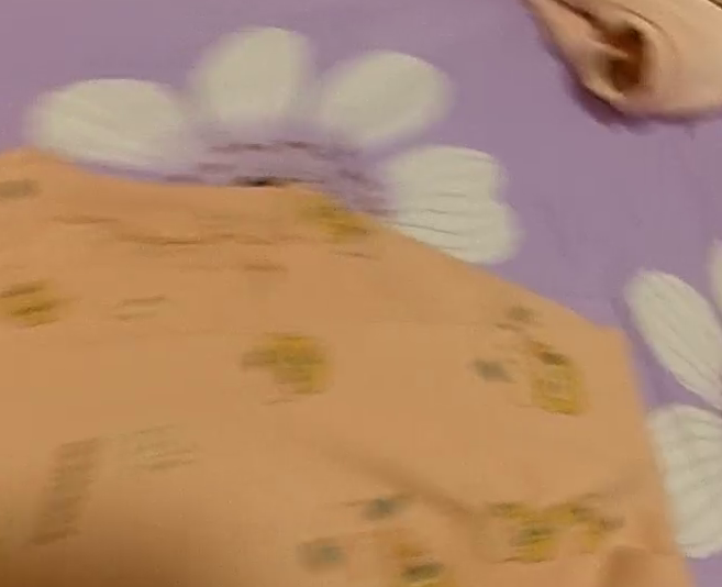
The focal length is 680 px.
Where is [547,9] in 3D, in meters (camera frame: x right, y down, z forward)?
(0.117, -0.191, 0.405)

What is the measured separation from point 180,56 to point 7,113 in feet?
0.300

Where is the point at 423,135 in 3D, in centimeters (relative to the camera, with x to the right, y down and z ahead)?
(3.1, -8.1, 33.7)

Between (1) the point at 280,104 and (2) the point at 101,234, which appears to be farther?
(1) the point at 280,104

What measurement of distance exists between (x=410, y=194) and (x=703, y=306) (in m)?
0.182

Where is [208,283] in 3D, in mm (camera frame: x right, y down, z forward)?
(-54, -5, 236)

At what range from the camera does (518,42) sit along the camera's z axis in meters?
0.398

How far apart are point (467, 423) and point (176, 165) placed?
158mm

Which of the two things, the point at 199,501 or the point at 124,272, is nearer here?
the point at 199,501

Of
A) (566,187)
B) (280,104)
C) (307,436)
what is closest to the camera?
(307,436)

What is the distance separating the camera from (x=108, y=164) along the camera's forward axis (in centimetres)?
26.0

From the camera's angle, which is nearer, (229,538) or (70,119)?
(229,538)

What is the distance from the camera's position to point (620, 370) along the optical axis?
0.928 feet

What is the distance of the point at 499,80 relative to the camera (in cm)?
37.8

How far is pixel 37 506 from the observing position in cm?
16.3

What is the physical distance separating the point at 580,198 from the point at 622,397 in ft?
0.426

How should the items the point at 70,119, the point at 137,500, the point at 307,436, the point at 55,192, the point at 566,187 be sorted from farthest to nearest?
the point at 566,187
the point at 70,119
the point at 55,192
the point at 307,436
the point at 137,500

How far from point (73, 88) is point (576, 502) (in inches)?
10.82

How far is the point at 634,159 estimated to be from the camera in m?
0.395

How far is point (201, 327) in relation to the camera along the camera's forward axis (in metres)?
0.222

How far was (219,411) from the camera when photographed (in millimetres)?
204

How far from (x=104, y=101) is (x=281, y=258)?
117 millimetres

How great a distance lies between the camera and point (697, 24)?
0.381 m
